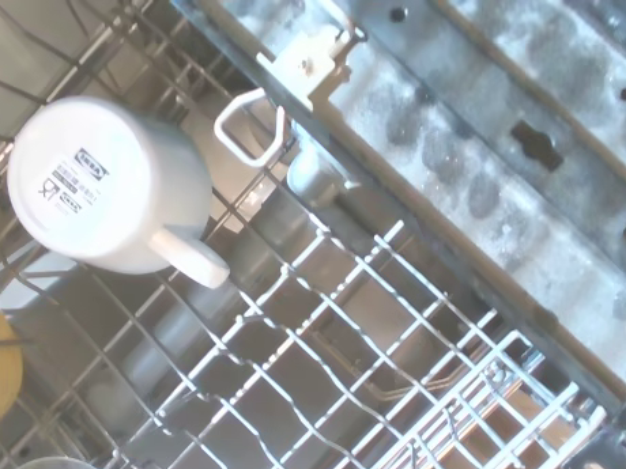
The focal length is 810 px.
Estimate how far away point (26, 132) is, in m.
0.441
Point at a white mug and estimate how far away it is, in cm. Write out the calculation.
Position in the image: (108, 184)
Endpoints: (10, 154), (208, 217)
Size in pixels = √((208 − 10)² + (217 − 154)²) = 208 px
Real size ≈ 11.5 cm
Distance = focal length × real size / size in pixels = 810 × 11.5 / 208 = 44.8 cm
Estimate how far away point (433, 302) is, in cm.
49.6
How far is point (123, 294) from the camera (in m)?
0.538
